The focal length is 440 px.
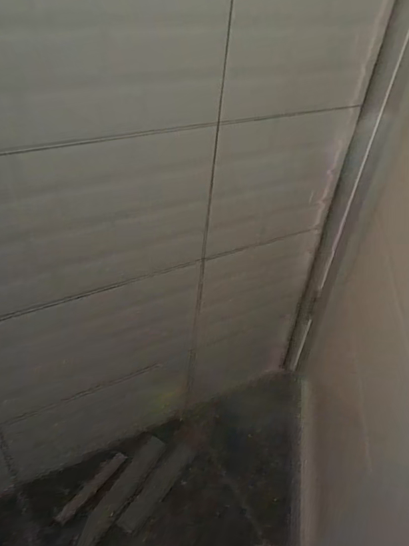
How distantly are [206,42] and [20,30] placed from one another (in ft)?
0.785

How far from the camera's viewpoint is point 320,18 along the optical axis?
1.948 feet

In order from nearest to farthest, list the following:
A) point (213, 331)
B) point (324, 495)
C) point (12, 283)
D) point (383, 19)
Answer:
point (12, 283)
point (383, 19)
point (324, 495)
point (213, 331)

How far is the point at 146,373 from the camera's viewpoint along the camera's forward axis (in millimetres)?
858

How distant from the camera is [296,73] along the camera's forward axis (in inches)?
24.51

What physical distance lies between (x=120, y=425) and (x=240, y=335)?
0.992 feet

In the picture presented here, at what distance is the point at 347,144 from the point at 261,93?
225mm

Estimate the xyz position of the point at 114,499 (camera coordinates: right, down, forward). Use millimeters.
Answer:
(-174, 437, 851)

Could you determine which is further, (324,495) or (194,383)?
(194,383)

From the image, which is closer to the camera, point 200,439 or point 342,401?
point 342,401

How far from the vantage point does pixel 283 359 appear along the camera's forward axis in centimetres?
103.7

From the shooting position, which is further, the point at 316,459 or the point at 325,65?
the point at 316,459

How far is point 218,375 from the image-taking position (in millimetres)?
965

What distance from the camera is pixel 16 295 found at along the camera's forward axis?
1.905 ft

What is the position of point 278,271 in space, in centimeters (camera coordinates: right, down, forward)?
(14.7, -0.3, 86.7)

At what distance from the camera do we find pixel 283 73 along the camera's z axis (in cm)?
60.9

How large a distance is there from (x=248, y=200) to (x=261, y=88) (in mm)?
173

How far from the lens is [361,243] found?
737 millimetres

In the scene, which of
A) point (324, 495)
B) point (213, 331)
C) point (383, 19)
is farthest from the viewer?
point (213, 331)

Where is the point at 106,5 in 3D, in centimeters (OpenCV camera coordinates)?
(-11.2, -30.6, 50.4)

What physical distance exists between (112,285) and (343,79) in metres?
0.489

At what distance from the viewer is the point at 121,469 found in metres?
0.881

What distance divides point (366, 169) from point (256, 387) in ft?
1.818
